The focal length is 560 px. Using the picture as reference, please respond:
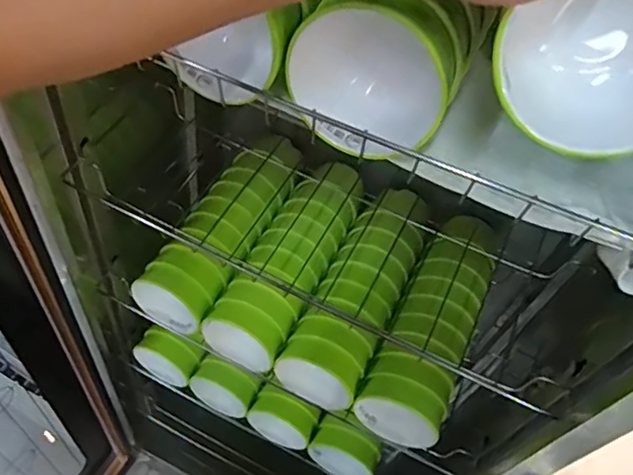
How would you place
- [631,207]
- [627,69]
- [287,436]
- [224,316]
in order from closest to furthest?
[627,69] < [631,207] < [224,316] < [287,436]

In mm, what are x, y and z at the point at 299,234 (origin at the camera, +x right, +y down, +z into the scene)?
(-28, -2, 795)

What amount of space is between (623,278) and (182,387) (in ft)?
2.294

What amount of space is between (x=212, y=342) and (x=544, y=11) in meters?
0.555

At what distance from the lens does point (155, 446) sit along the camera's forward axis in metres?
1.212

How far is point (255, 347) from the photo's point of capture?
745mm

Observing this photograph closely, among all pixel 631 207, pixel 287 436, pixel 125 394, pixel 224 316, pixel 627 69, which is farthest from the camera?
pixel 125 394

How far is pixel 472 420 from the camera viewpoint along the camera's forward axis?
3.256 ft

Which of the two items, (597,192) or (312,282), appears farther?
(312,282)

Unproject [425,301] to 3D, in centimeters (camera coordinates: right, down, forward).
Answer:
(14.1, 8.6, 75.8)

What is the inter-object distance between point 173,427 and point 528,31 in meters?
1.103

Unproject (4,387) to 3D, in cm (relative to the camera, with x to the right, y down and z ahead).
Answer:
(-40.6, 19.5, 68.4)

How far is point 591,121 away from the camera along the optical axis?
35.4 centimetres

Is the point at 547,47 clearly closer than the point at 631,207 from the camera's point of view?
Yes

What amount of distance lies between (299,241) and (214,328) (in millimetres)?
169

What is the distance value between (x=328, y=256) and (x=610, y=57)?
1.708ft

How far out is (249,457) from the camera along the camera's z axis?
1.244 meters

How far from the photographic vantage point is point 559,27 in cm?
34.4

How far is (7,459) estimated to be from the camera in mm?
767

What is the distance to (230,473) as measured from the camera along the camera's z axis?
124.3 centimetres

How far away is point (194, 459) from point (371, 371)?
2.332 feet

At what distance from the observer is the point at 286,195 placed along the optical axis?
0.873 metres
